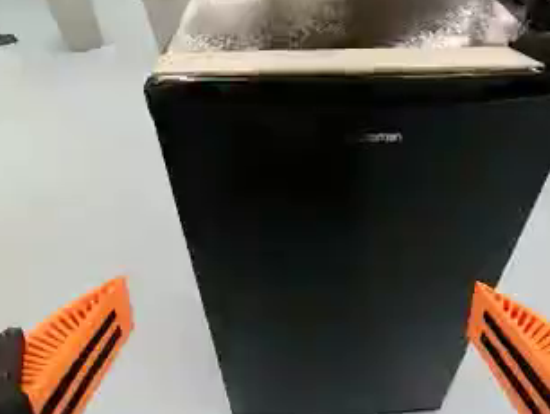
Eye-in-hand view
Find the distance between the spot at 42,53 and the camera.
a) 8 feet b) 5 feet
a)
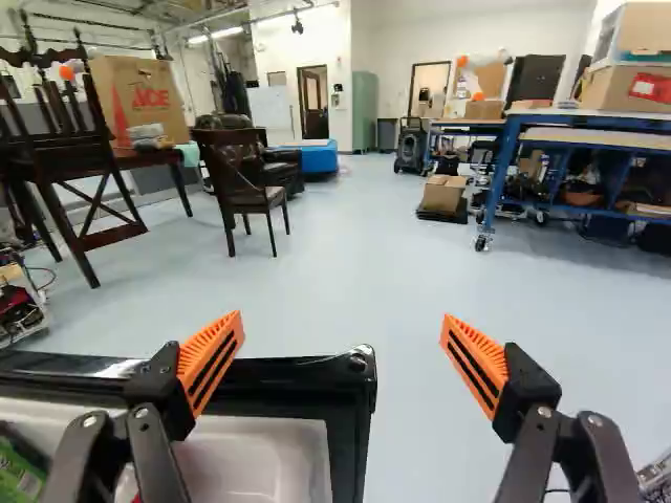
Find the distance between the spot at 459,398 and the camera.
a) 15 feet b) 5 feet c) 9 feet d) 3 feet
d)
